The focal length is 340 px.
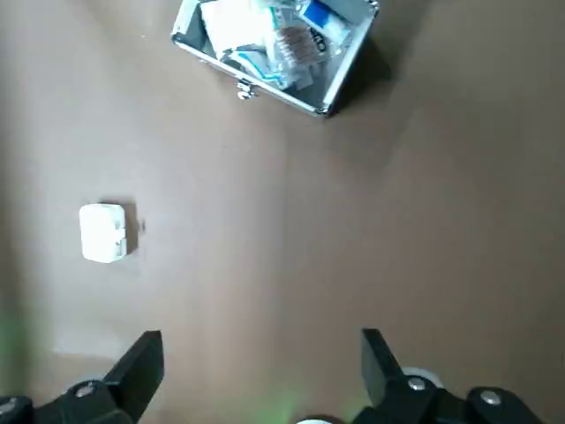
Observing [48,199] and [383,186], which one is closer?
[383,186]

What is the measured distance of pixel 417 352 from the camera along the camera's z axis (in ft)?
2.13

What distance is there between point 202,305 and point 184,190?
9.26 inches

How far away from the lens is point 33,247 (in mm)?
723

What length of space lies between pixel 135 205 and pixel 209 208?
15.3 centimetres

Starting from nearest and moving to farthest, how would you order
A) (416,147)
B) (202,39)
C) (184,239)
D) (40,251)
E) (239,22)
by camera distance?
1. (239,22)
2. (202,39)
3. (416,147)
4. (184,239)
5. (40,251)

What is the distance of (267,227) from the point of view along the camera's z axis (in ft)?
2.11

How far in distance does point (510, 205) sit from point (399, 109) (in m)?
0.25

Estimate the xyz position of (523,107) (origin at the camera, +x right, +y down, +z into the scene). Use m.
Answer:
(0.385, -0.171, 0.544)

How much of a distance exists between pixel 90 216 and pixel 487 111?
72.4 centimetres

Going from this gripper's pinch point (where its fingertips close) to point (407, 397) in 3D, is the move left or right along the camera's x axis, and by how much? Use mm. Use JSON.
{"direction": "right", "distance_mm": 42}

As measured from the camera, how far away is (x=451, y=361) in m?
0.64

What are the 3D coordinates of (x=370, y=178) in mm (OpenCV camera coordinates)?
(152, -61, 599)

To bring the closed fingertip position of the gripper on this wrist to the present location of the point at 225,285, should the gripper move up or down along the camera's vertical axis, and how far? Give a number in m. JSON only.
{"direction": "down", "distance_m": 0.088}

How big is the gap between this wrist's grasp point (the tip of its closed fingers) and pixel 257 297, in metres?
0.53

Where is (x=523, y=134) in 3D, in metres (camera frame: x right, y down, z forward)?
(0.391, -0.128, 0.552)

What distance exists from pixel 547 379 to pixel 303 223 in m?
0.53

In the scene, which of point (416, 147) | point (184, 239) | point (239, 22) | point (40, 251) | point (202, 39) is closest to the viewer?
point (239, 22)

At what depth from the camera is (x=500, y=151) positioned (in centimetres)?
56.1

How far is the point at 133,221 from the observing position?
679 mm

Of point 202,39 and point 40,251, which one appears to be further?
point 40,251

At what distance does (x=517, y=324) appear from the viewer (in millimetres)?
613

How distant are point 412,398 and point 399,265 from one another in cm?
56.3

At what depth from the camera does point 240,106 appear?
606 millimetres

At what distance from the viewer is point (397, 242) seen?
0.61m

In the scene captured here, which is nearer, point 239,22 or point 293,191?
point 239,22

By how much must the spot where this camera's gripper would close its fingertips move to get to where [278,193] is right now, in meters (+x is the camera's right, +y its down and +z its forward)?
(-0.001, -0.090, 0.471)
